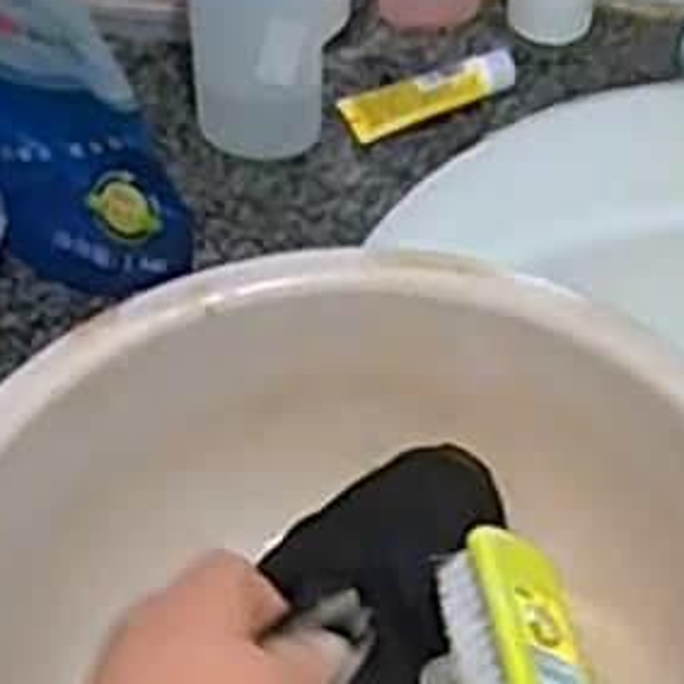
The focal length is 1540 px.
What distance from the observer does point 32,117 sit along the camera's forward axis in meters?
0.72

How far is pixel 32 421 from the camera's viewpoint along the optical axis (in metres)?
0.56

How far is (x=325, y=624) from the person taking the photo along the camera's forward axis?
495mm

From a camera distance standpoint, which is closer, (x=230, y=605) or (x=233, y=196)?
(x=230, y=605)

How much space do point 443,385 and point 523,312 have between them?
0.05 m

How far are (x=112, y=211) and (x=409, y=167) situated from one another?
0.17 meters

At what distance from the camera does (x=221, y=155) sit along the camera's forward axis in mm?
814

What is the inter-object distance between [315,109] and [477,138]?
89mm

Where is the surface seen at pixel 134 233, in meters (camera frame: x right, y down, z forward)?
(-0.095, -0.049, 0.724)

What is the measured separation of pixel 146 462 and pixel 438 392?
0.381ft

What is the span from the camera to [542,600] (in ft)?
1.63

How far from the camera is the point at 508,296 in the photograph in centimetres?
57.7

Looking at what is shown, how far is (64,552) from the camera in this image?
0.58 m

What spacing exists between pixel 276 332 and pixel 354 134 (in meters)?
0.26

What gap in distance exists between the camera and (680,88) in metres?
0.86

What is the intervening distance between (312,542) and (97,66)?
20.9 cm

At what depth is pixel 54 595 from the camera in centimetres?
58.3

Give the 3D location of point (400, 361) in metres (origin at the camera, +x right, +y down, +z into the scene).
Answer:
(0.023, 0.008, 0.599)

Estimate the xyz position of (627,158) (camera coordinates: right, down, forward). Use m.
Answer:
(0.151, -0.096, 0.819)
